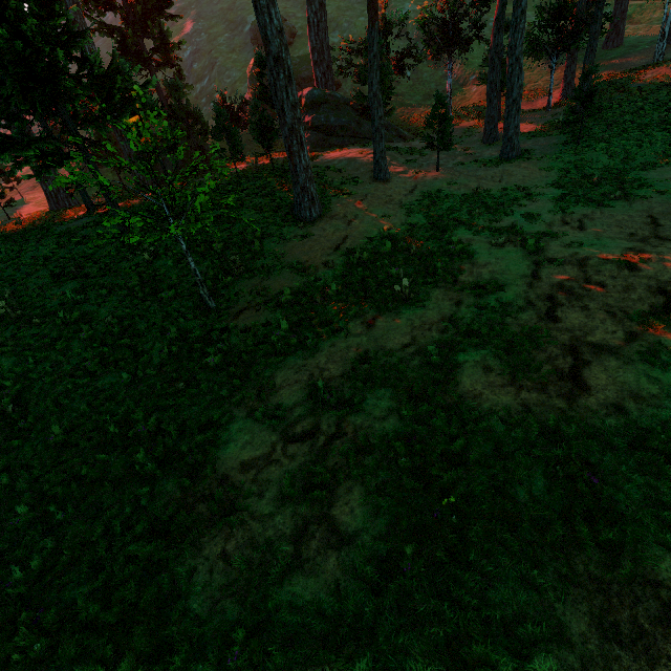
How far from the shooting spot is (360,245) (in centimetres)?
1279

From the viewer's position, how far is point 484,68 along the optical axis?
33.9m

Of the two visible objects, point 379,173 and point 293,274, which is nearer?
point 293,274

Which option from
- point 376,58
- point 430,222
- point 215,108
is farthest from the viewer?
point 215,108

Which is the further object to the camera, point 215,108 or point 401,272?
point 215,108

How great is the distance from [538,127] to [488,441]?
85.9ft

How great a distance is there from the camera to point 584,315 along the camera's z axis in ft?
24.3

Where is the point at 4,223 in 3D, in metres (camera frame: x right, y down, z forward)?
(-23.91, -8.07, 24.25)

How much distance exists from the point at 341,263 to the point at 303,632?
10159 mm

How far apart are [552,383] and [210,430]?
22.3ft

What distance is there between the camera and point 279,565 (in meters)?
4.52

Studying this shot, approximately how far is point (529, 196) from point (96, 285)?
18.6m

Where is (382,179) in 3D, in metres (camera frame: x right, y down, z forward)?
(2.46, -8.20, 17.67)

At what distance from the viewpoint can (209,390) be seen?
8.38m

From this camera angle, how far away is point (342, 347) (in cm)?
862

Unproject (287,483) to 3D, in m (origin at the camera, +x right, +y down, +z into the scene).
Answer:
(-0.79, 2.45, 5.53)

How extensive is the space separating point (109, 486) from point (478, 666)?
6.53m

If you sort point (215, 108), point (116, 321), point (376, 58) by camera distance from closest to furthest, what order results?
point (116, 321) < point (376, 58) < point (215, 108)

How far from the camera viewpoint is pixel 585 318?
7324 millimetres

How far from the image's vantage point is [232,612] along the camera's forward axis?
14.1 ft

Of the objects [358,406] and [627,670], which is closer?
[627,670]

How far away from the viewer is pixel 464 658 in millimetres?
3475

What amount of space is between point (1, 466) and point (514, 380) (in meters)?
10.9
